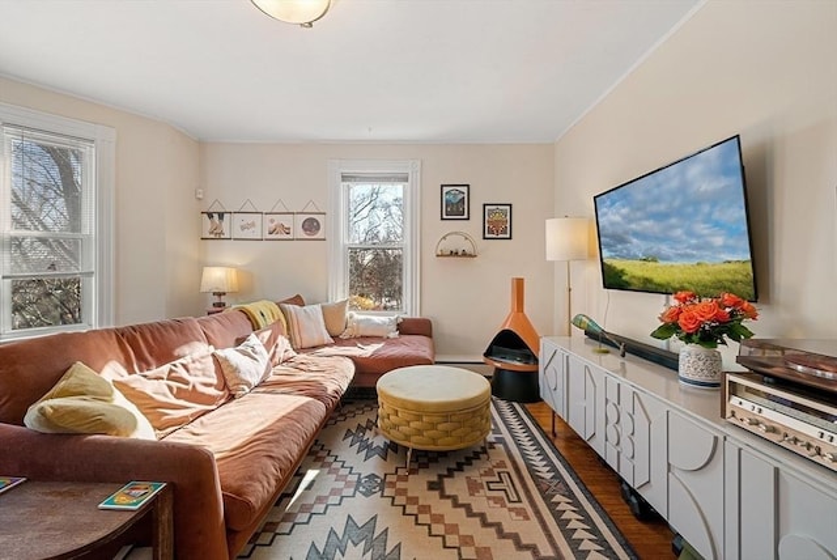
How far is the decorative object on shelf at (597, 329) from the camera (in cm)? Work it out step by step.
Endpoints: (572, 316), (626, 351)
Actual span ~ 42.7 cm
Apparent span = sqrt((626 - 572)**2 + (351 - 316)**2) = 64 px
Focal length ~ 350 px
Distance = focal length * actual span / apparent span = 350 * 42.7 / 64 = 233.5 cm
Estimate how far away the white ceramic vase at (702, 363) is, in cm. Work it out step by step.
Endpoints: (678, 365), (722, 365)
Actual span ~ 18.3 cm
Apparent span = 722 - 678 = 44 px
Distance = focal length * actual span / apparent span = 350 * 18.3 / 44 = 145.6 cm
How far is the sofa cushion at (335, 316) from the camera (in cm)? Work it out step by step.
Endpoints: (335, 301), (335, 337)
Actual span ~ 37.0 cm
Apparent span = 337 - 301 = 36 px
Distance = focal length * actual span / apparent span = 350 * 37.0 / 36 = 359.7 cm
